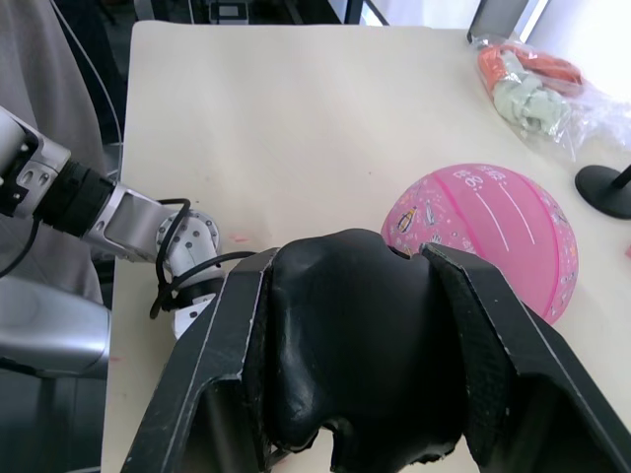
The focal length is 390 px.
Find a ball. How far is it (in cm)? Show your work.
Location: (487, 211)
Opposite edges: (409, 188), (577, 269)
Size in the image = √((577 − 409)² + (269 − 188)²) = 187 px
Actual size ≈ 15.6 cm
Distance = focal length × actual size / size in the image = 390 × 15.6 / 187 = 32.5 cm
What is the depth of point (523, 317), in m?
0.062
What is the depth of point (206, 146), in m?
0.553
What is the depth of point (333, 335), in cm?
7.0
